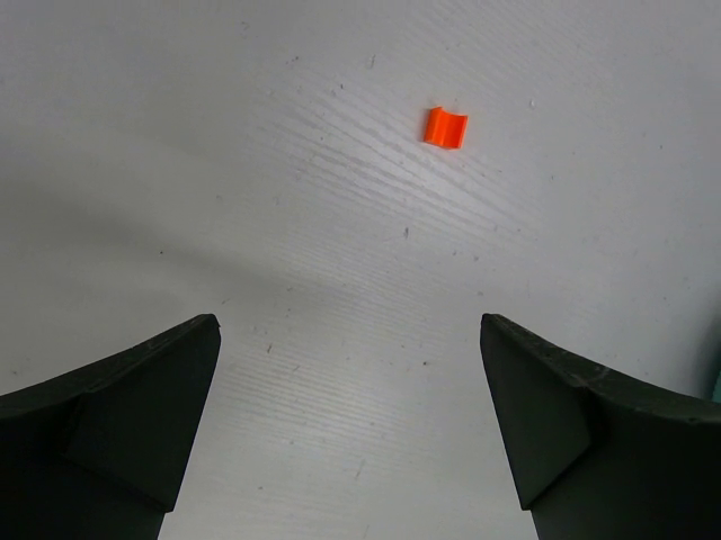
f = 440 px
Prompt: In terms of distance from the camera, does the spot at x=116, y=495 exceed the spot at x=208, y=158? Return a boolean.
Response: false

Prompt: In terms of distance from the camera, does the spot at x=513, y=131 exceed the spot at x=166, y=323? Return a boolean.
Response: true

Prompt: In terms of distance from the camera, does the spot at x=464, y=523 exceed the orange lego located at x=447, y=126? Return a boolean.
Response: true

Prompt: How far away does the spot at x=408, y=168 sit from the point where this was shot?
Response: Roughly 21 cm.

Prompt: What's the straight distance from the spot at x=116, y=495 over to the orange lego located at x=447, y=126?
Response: Around 19 cm, point to point.

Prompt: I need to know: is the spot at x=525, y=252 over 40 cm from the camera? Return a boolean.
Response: false

